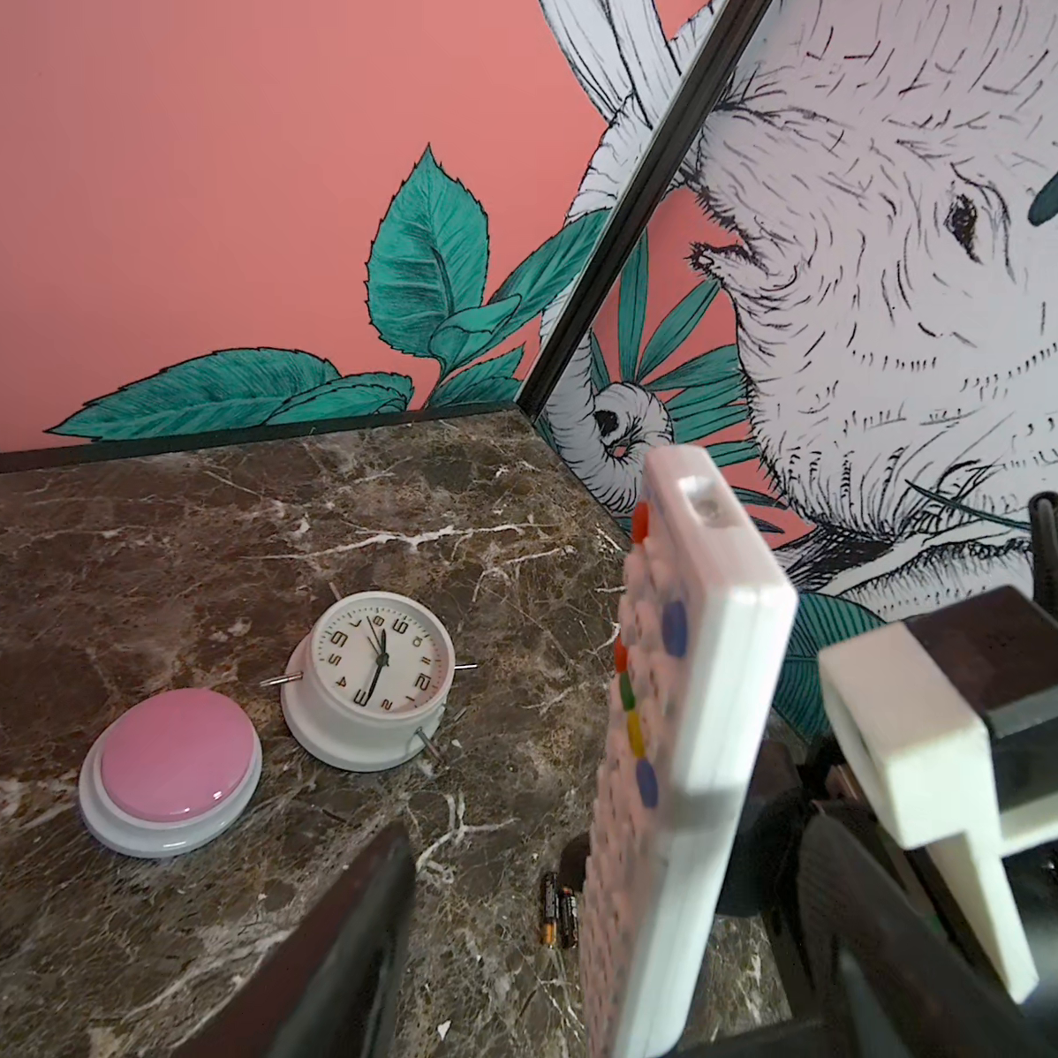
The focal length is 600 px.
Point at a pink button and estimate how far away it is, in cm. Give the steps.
Pixel: (182, 744)
Endpoints: (157, 695), (197, 814)
Size in the image = sqrt((197 - 157)**2 + (814 - 695)**2) = 126 px
Real size ~ 6.9 cm
Depth = focal length * real size / size in the image = 600 * 6.9 / 126 = 32.9 cm
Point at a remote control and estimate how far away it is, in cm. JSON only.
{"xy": [712, 598], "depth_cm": 8.2}
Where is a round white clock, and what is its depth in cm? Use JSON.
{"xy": [376, 656], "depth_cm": 42.5}
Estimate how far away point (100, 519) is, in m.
0.43
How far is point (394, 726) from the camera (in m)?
0.39
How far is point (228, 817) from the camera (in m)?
0.34
